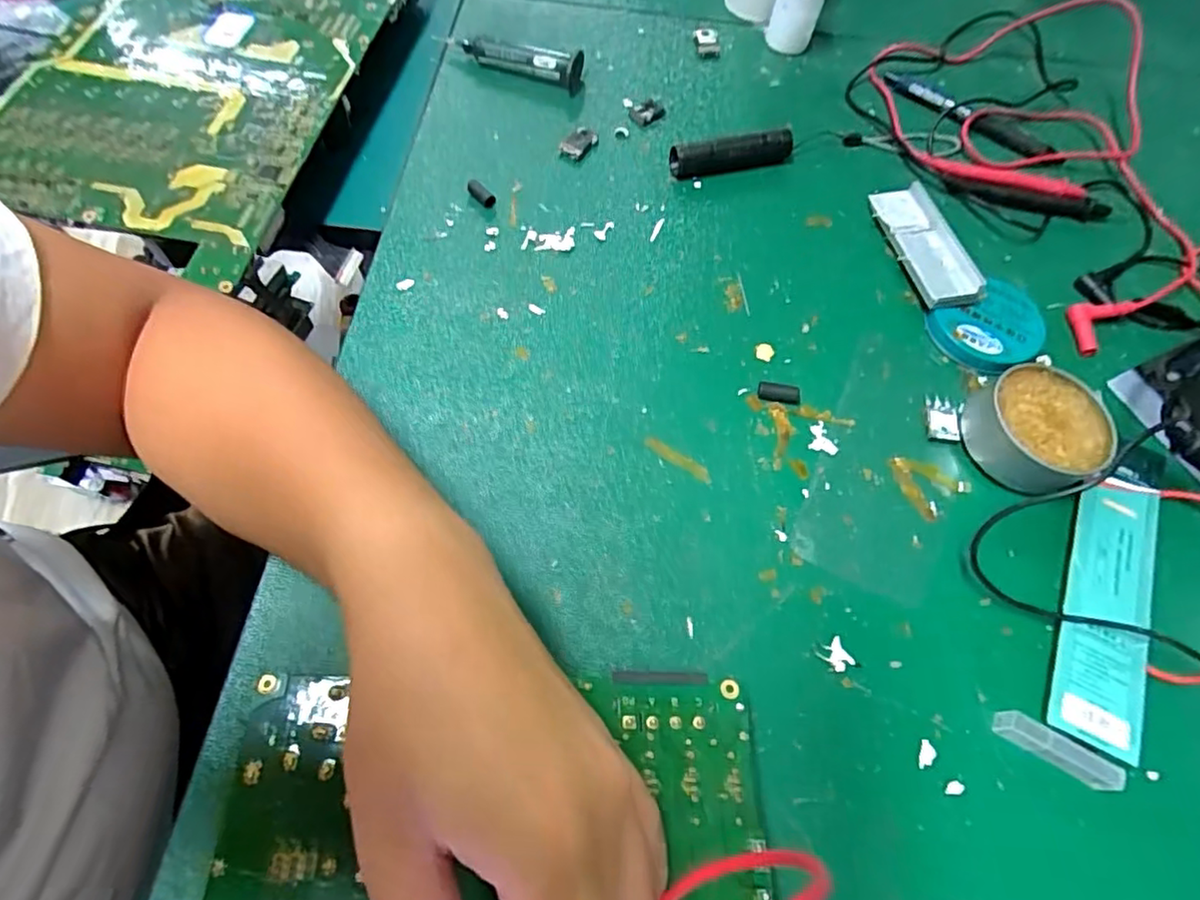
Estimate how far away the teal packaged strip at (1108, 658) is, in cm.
29.6
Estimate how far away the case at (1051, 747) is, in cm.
26.7
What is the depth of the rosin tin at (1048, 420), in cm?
32.7
